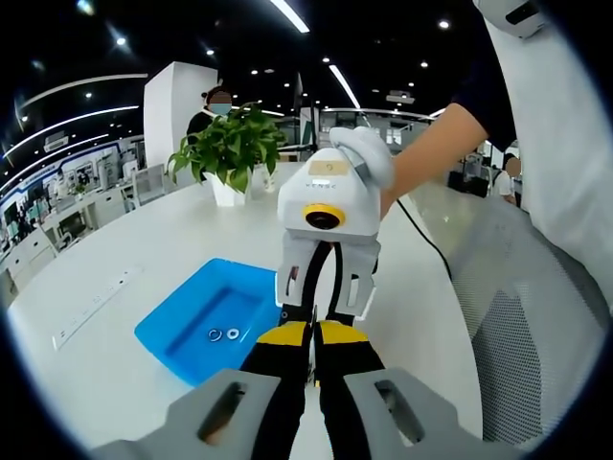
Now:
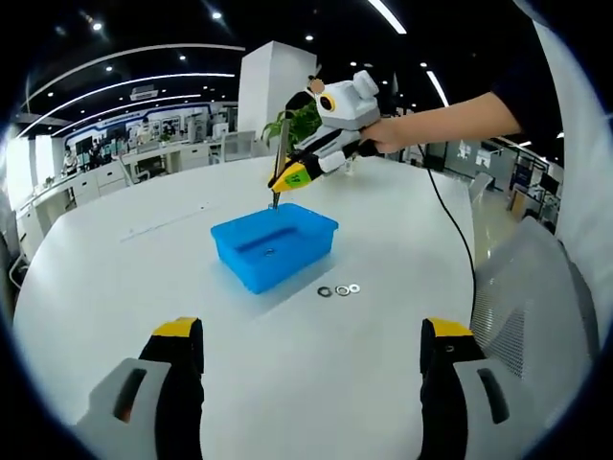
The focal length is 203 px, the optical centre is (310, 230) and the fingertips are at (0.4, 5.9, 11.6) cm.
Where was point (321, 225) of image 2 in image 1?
[260, 278]
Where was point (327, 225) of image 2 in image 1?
[266, 277]
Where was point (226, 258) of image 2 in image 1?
[164, 362]
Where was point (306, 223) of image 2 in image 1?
[240, 279]
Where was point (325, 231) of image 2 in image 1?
[267, 287]
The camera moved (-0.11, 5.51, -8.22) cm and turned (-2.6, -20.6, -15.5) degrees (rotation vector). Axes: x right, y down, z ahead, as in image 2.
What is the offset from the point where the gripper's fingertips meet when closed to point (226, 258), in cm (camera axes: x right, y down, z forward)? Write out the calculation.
In image 1: (164, 362)
Lens distortion: too large to triangulate
Depth by eye ≈ 26.4 cm
Right of the camera ≈ -11.7 cm
Down from the camera ≈ 3.8 cm
From the fingertips = (right, down, depth) − fingertips = (-11.7, 3.8, 26.4) − (0.4, 5.9, 11.6) = (-12.1, -2.1, 14.8) cm
Between the fingers? no
